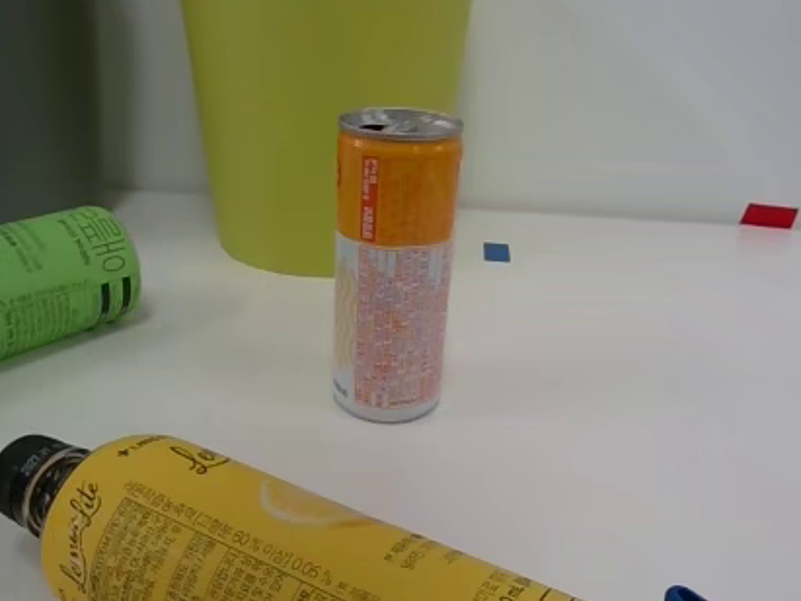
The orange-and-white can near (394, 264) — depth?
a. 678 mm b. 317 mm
b. 317 mm
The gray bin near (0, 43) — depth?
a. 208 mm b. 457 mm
b. 457 mm
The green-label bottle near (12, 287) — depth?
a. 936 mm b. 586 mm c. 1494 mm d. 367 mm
d. 367 mm
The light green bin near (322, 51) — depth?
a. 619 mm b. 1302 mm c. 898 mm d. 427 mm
d. 427 mm
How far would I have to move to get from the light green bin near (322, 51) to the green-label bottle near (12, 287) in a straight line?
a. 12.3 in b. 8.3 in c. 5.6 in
b. 8.3 in
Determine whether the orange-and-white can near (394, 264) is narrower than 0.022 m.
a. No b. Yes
a. No
